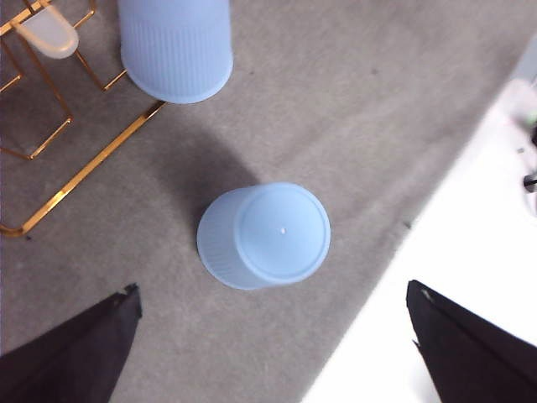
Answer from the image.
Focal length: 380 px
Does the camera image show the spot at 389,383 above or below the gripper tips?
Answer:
below
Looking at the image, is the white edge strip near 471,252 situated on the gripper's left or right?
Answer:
right
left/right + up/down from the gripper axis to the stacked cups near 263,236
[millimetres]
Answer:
left: 7 mm, down: 20 mm
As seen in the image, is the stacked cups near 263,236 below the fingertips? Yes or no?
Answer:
no
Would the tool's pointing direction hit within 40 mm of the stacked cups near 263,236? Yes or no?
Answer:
yes
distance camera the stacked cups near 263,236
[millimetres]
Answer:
roughly 210 mm
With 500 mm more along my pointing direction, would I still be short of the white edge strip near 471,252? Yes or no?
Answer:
no
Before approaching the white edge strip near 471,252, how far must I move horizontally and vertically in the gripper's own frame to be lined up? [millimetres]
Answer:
right: 201 mm, down: 116 mm
